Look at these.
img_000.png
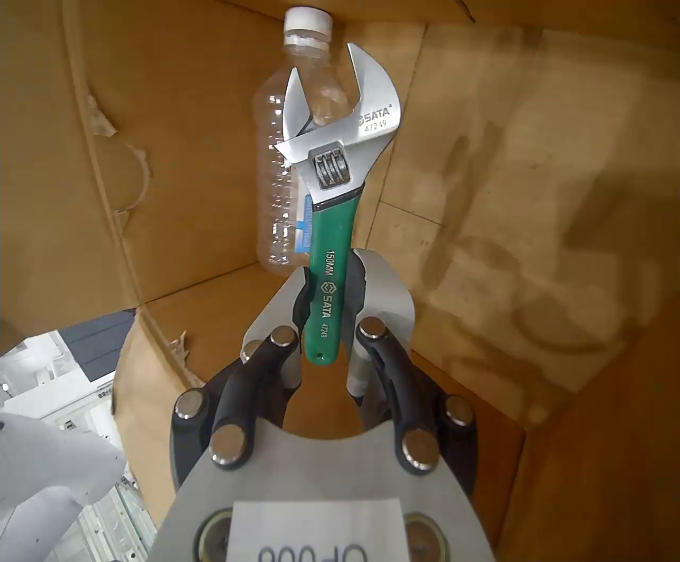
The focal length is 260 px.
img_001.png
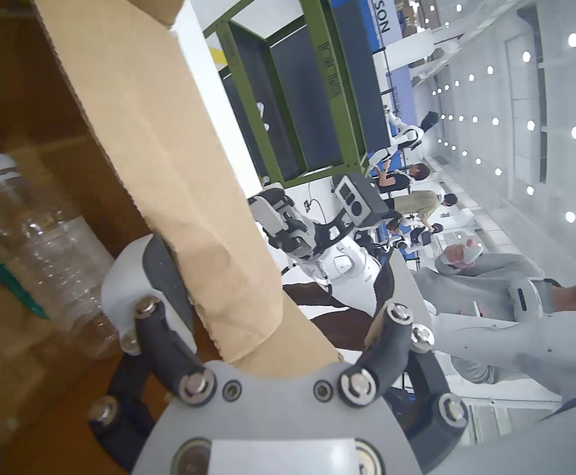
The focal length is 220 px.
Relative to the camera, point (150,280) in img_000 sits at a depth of twenty-two centimetres.
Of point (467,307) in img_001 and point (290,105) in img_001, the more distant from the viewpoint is point (290,105) in img_001.
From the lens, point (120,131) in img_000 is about sixteen centimetres away.
